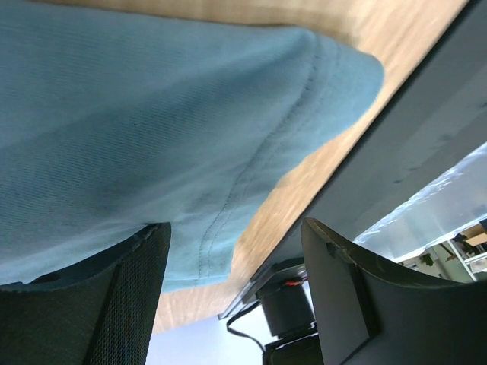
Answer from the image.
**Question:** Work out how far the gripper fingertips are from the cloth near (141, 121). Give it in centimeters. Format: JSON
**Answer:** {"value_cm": 7.9}

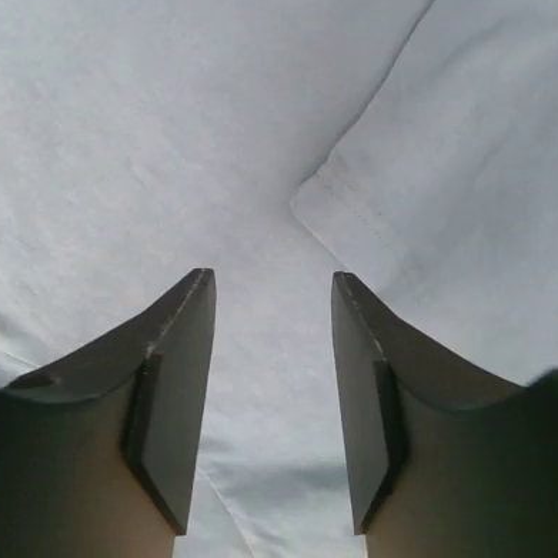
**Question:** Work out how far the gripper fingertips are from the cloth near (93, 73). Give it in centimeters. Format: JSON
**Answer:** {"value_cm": 11.9}

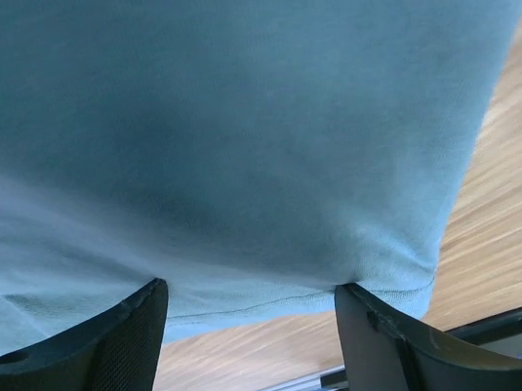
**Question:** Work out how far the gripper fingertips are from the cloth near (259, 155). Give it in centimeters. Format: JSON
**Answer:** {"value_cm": 7.0}

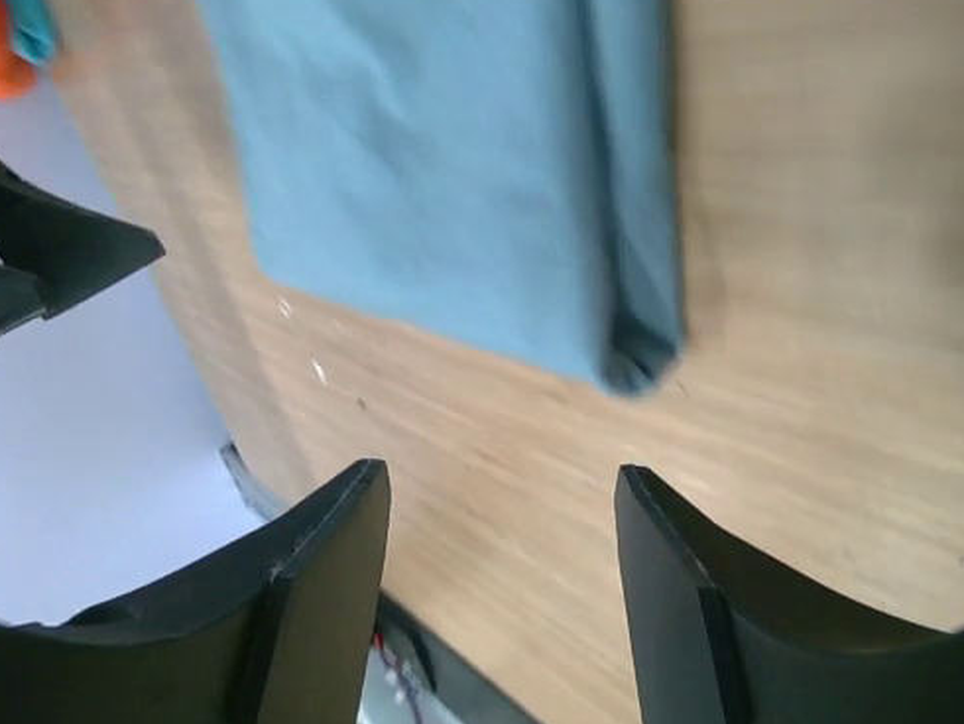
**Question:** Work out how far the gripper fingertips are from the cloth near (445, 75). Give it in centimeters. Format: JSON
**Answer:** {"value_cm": 11.0}

